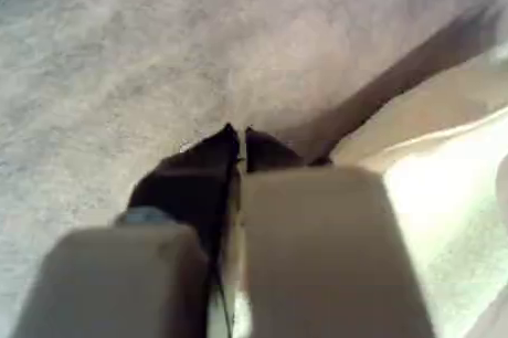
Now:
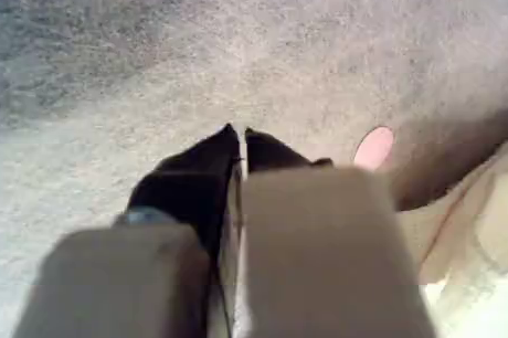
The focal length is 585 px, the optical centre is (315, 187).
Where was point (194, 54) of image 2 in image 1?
out of view
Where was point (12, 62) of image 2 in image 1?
out of view
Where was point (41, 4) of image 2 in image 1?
out of view
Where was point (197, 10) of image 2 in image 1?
out of view
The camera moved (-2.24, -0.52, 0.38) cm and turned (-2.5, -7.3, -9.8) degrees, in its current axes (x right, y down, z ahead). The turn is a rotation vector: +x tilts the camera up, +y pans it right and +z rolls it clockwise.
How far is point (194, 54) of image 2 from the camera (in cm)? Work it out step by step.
Match in image 1: out of view, so can't triangulate
Depth by eye ≈ 8.5 cm
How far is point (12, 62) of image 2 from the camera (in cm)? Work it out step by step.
Match in image 1: out of view, so can't triangulate
Depth by eye ≈ 7.0 cm
